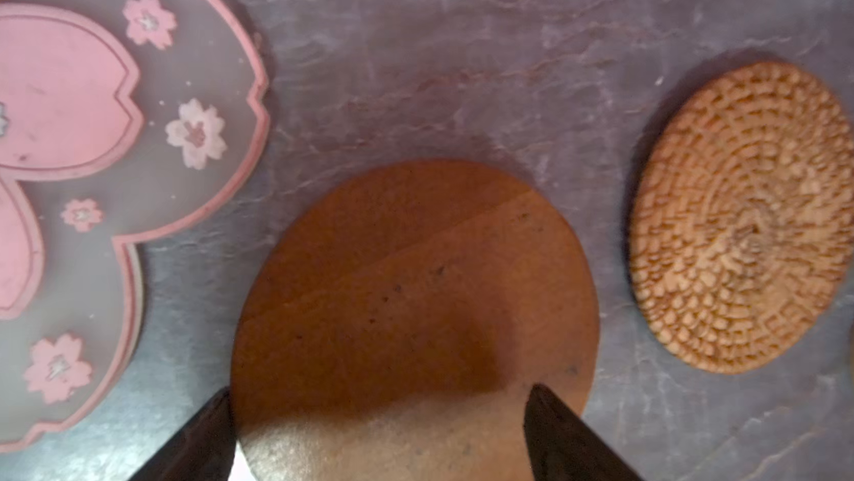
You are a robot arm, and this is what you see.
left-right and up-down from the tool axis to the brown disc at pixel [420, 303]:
right 1 cm, up 3 cm
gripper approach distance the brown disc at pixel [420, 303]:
1 cm
